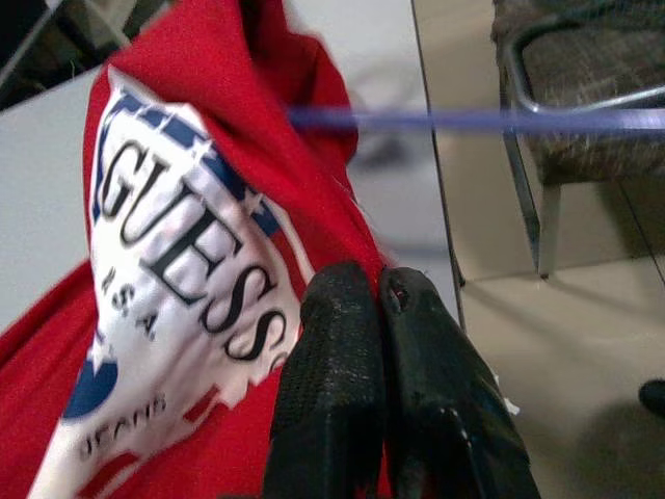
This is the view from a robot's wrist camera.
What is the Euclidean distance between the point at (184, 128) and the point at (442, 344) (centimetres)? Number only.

14.7

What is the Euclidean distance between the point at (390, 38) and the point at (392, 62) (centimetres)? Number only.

3.2

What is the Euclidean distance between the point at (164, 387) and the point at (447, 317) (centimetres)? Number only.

13.6

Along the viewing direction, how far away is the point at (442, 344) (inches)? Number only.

2.5

